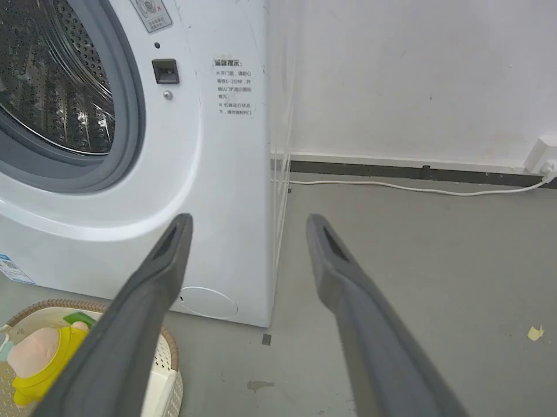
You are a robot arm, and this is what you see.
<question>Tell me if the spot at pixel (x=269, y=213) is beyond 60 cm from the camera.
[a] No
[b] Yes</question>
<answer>a</answer>
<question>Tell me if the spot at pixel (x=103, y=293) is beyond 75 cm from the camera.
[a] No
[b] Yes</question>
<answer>a</answer>
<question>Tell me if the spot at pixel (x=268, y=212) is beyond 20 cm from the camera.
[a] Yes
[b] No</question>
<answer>a</answer>
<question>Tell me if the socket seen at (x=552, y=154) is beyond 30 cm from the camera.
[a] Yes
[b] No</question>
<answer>a</answer>
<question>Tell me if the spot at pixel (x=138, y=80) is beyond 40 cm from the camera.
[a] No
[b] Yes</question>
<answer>a</answer>
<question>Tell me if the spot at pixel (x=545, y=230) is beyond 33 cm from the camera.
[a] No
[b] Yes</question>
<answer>b</answer>
